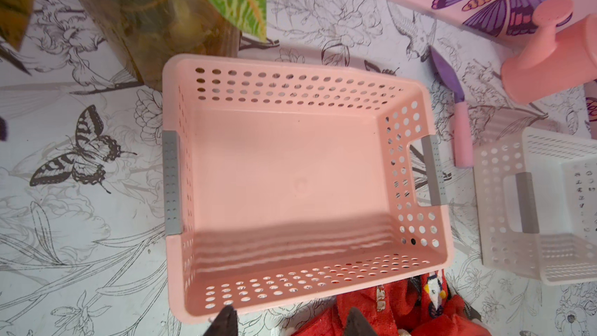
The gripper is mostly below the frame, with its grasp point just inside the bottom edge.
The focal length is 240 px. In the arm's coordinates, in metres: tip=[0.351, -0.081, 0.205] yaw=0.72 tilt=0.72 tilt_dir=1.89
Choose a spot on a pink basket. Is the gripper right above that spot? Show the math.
Pink basket: pixel (295, 217)
Spot straight below the gripper: (238, 263)
Error right in the image ≈ 0.068 m
Error up in the image ≈ 0.051 m
Image right, in the arm's axes = (cos(yaw), sin(yaw)) = (cos(0.72), sin(0.72)) = (0.752, 0.659)
Image up, in the arm's axes = (-sin(yaw), cos(yaw)) = (-0.659, 0.752)
Move = error right · image right + error up · image up = 0.068 · (0.752, 0.659) + 0.051 · (-0.659, 0.752) = (0.018, 0.083) m
New position = tip + move = (0.351, -0.081) + (0.018, 0.083) = (0.369, 0.002) m
Length of the move = √(0.018² + 0.083²) = 0.085 m
Lined up (within 0.02 m)? 0.085 ≥ 0.02, so no
